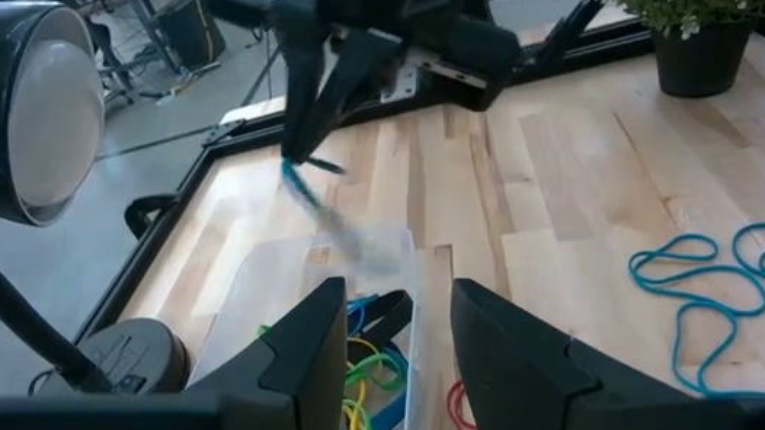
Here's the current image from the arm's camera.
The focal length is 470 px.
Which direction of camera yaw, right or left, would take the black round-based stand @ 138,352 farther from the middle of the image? right
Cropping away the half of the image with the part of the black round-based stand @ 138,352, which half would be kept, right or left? right
